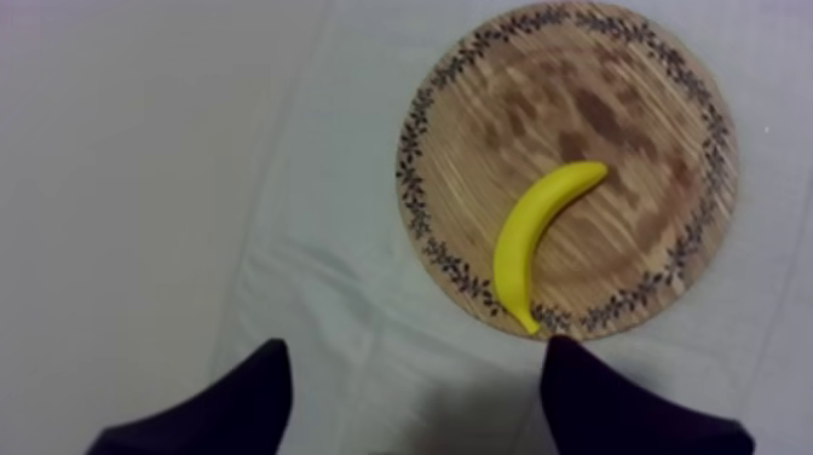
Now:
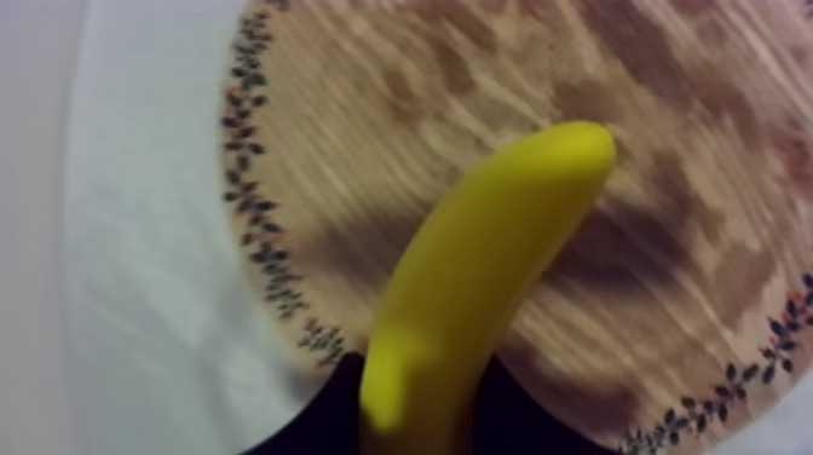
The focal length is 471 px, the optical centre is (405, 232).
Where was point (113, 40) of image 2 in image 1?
[330, 85]
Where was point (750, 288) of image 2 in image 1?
[655, 233]
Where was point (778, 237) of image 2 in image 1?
[669, 207]
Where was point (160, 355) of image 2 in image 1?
[319, 272]
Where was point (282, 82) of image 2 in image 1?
[435, 123]
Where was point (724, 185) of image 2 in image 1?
[638, 180]
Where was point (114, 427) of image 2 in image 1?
[253, 333]
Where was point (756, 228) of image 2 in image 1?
[656, 202]
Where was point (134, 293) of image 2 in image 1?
[312, 232]
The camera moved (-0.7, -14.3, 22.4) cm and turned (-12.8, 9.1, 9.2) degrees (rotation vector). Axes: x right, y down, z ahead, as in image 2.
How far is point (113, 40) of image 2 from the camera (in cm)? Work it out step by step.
Same point in image 1: (330, 85)
Lens distortion: too large to triangulate
Depth ≈ 27.0 cm
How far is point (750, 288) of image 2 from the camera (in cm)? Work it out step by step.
Same point in image 1: (655, 233)
Lens distortion: too large to triangulate
Depth ≈ 17.3 cm
